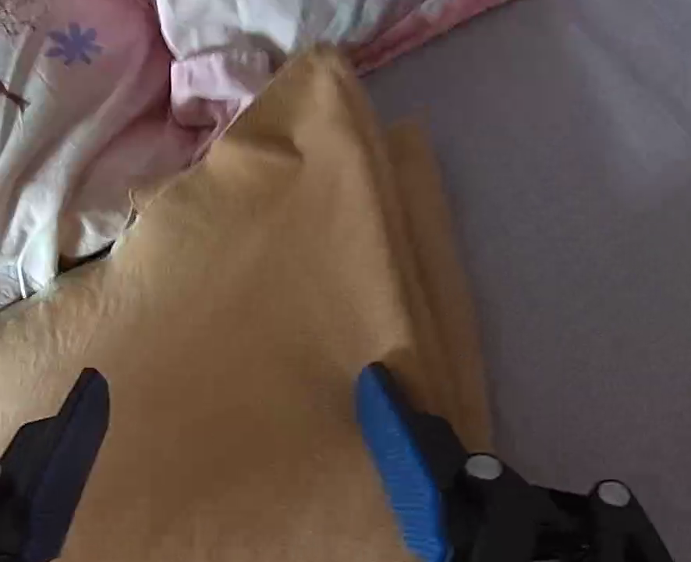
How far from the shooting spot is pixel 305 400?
0.138m

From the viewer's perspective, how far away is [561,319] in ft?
0.429

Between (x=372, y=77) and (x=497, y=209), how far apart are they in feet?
0.329

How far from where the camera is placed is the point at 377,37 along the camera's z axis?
20.4 centimetres

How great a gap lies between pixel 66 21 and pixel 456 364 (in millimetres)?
224

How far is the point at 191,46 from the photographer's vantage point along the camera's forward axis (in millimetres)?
192

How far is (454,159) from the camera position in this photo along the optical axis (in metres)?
0.173

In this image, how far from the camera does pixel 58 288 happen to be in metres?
0.236

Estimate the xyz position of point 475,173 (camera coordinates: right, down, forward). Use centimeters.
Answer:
(4.8, -3.7, 16.5)

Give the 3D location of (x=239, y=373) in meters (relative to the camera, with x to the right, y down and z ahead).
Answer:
(-0.034, 0.030, 0.151)

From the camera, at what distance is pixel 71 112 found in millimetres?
199

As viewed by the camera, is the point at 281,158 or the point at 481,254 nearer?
the point at 481,254

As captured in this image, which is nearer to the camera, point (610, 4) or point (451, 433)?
point (451, 433)

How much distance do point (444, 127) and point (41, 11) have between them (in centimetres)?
19.3

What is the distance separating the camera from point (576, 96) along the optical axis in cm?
15.4

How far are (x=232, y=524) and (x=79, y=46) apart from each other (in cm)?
21.9

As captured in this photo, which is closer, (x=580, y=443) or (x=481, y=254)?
(x=580, y=443)

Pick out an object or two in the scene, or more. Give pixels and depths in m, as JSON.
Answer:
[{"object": "garment", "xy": [237, 412], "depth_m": 0.145}]
